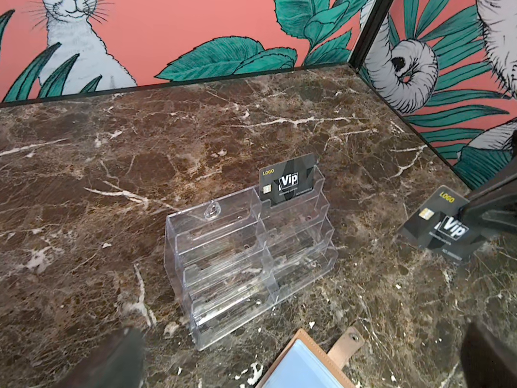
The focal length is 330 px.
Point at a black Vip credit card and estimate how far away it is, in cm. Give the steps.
Position in the image: (287, 180)
Endpoints: (283, 162), (294, 197)
Size in pixels = sqrt((294 - 283)^2 + (197 - 162)^2) = 37 px
Actual size ≈ 4.9 cm
Depth = focal length * actual size / size in pixels = 330 * 4.9 / 37 = 43.7 cm
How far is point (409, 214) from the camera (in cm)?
58.1
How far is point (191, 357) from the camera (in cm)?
33.9
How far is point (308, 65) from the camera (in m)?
0.855
